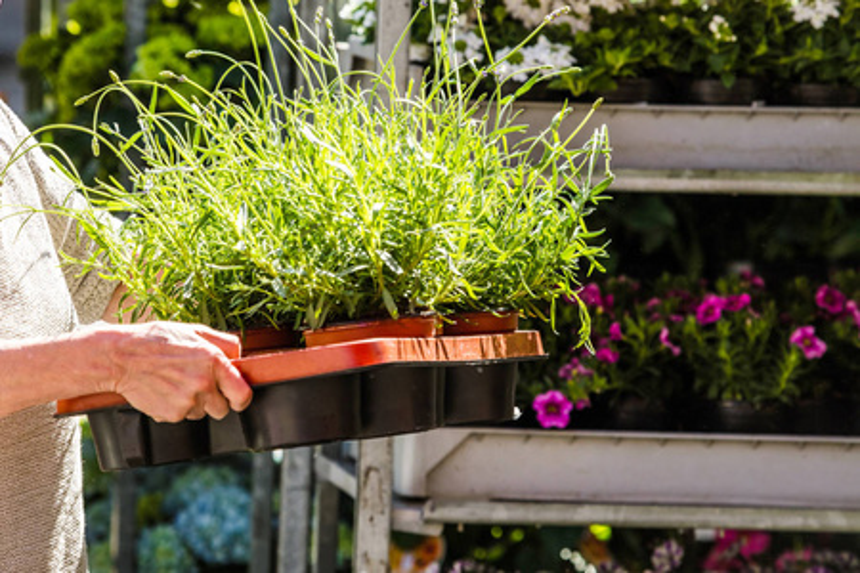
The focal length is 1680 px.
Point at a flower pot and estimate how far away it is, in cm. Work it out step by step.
Pixel: (373, 331)
Opposite edges: (304, 337), (434, 323)
Apparent size = sqrt((434 - 304)^2 + (337 - 323)^2) = 131 px
Physical size ≈ 10.5 cm
Depth = focal length * physical size / apparent size = 1680 * 10.5 / 131 = 134.7 cm
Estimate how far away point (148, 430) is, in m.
1.383
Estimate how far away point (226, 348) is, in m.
1.313
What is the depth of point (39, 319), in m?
1.647
